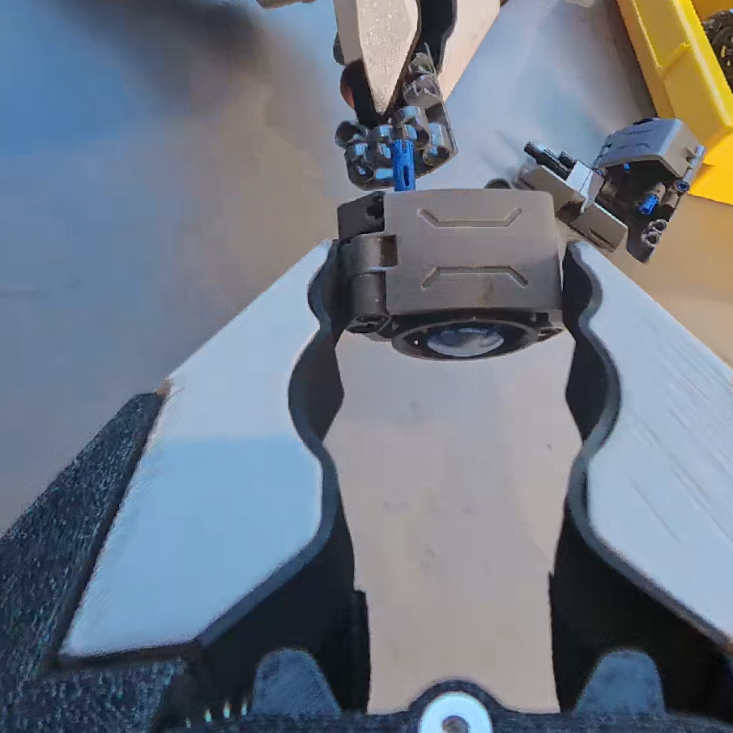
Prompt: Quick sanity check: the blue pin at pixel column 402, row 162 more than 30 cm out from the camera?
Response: No

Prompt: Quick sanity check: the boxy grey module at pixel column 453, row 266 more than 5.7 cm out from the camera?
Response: Yes

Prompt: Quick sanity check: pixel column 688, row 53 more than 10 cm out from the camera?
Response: Yes

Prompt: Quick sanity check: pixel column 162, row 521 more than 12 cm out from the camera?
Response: No

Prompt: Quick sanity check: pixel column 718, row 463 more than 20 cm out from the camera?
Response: No

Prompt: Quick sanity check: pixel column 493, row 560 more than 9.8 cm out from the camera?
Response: Yes

